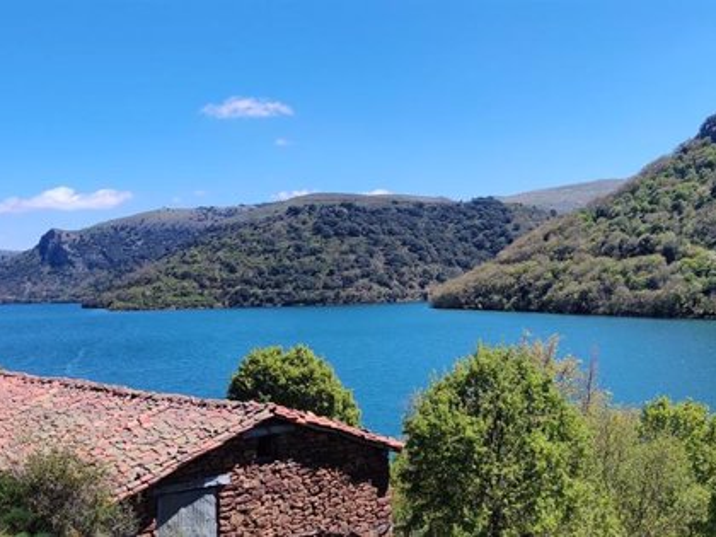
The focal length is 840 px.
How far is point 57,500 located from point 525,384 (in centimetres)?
1138

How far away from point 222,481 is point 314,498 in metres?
2.72

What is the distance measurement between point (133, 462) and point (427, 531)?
7478mm

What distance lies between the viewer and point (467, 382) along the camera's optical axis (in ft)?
68.0

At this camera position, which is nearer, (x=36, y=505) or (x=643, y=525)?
(x=36, y=505)

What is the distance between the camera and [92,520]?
19.0 metres

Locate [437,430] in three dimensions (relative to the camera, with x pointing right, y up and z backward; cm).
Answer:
(188, -383, -1973)

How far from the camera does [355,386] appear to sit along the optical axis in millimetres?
72477

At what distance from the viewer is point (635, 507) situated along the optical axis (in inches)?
1010

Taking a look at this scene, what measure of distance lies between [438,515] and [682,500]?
333 inches

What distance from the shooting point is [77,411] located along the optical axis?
83.1 ft

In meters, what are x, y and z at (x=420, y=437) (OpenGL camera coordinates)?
(1.50, -4.05, -20.03)

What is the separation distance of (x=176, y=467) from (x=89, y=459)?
8.12 ft

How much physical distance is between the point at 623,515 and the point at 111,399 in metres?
16.1

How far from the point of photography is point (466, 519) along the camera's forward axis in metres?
19.5

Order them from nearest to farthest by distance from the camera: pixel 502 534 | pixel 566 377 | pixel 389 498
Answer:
1. pixel 502 534
2. pixel 389 498
3. pixel 566 377

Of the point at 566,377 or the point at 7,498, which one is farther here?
the point at 566,377

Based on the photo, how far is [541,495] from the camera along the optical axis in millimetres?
19299

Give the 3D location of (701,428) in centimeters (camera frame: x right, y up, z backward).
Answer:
(1444, -674, -3476)

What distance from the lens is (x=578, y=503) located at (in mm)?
19676

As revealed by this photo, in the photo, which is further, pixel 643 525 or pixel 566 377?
pixel 566 377

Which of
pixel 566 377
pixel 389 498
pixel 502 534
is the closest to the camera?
pixel 502 534

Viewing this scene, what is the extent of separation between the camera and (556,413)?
20.6 m
